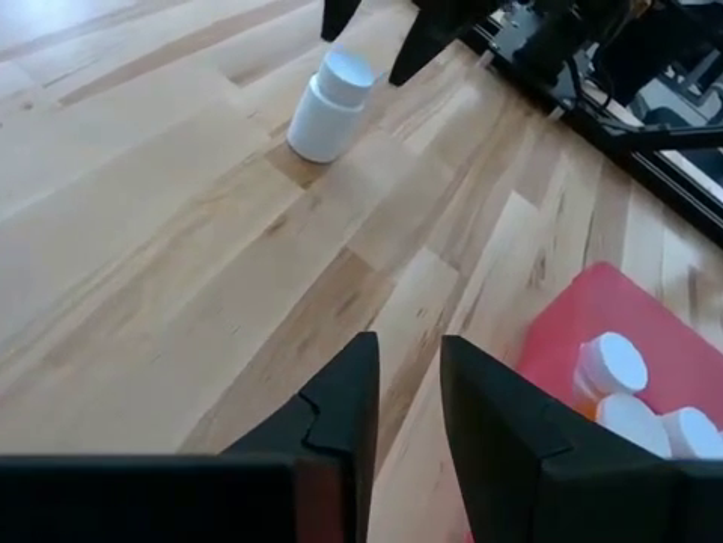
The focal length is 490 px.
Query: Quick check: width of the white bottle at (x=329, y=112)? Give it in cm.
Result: That'd be about 4.0 centimeters.
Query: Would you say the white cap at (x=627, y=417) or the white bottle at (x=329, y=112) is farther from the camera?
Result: The white bottle lies farther out.
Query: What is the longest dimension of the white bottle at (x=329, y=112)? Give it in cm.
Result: Around 7.5 centimeters long.
